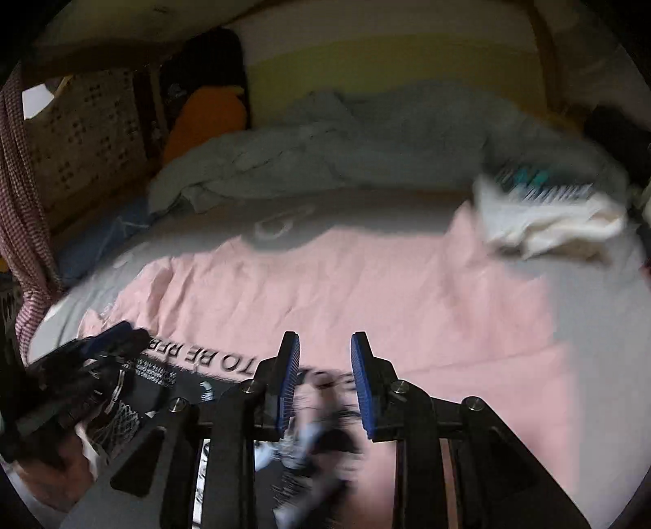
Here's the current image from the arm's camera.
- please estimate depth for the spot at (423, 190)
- approx. 0.462 metres
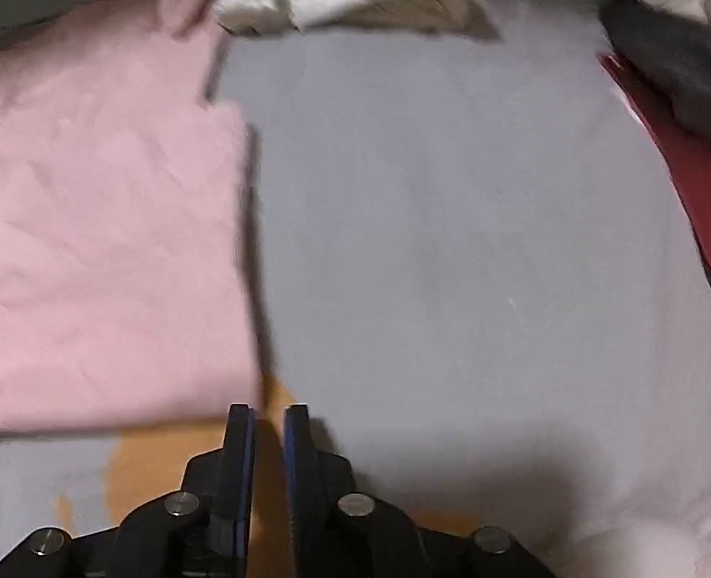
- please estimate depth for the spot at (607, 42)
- approx. 0.298 metres
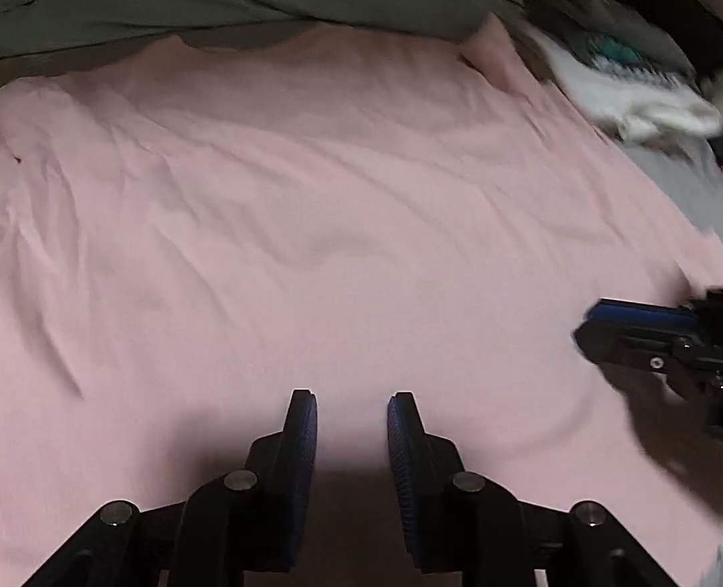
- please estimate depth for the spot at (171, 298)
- approx. 0.129 metres
